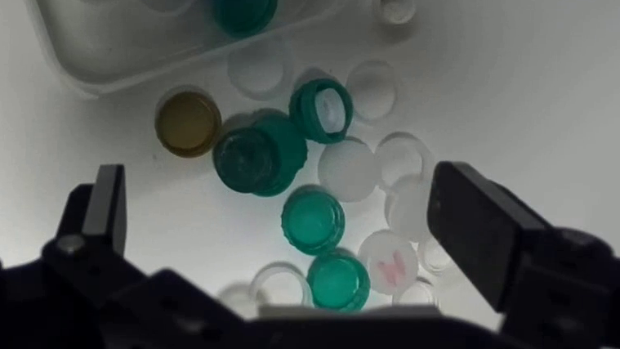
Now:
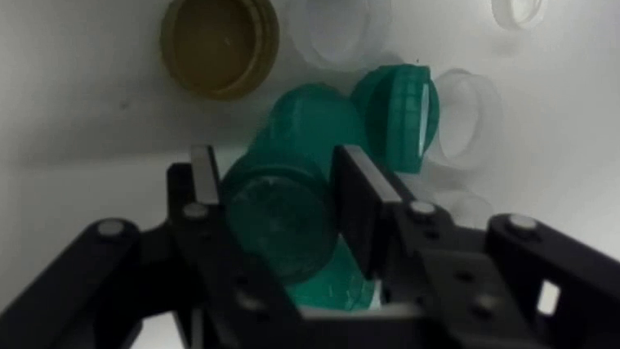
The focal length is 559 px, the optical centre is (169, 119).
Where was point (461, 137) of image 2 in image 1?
[385, 103]
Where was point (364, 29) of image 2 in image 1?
[284, 67]
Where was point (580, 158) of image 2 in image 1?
[502, 81]
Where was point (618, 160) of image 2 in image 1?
[545, 69]
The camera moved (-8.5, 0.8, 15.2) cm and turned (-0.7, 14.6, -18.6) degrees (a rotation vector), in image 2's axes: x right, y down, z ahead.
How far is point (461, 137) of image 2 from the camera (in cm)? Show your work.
In image 1: (385, 103)
Lens distortion: small
Corrected for the turn = (385, 103) rotated by (0.7, -14.6, 18.6) degrees = (231, 141)
Disparity in x = 231 - 461 = -230 px
Pixels from centre = 231 - 169 = 62 px
Depth = (focal length * move right - pixels from centre * move ahead) / disparity = (559 * (-8.5) - 62 * 15.2) / (-230) = (-4751.5 - 942.4) / (-230) = -5693.9 / (-230) = 24.8 cm
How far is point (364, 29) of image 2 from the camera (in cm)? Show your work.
In image 1: (284, 67)
Lens distortion: small
Corrected for the turn = (284, 67) rotated by (0.7, -14.6, 18.6) degrees = (154, 77)
Disparity in x = 154 - 364 = -210 px
Pixels from centre = 154 - 169 = -15 px
Depth = (focal length * move right - pixels from centre * move ahead) / disparity = (559 * (-8.5) - (-15) * 15.2) / (-210) = (-4751.5 - (-228)) / (-210) = -4523.5 / (-210) = 21.5 cm
